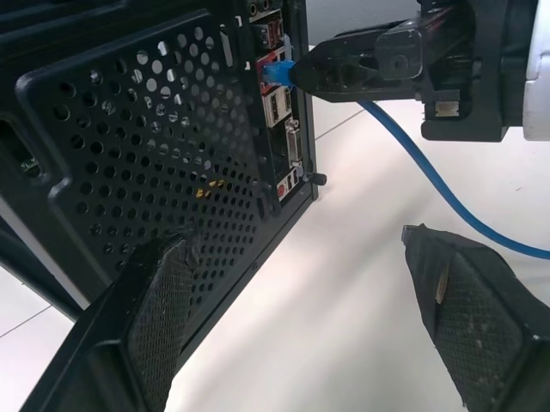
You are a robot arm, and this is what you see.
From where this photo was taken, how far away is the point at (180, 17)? approximately 13.6 cm
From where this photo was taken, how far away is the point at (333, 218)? approximately 27.9 cm
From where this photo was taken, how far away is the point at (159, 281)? approximately 7.1 cm
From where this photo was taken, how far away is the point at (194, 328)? approximately 19.9 cm
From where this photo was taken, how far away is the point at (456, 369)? approximately 7.4 cm
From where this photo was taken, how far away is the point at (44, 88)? approximately 10.2 cm
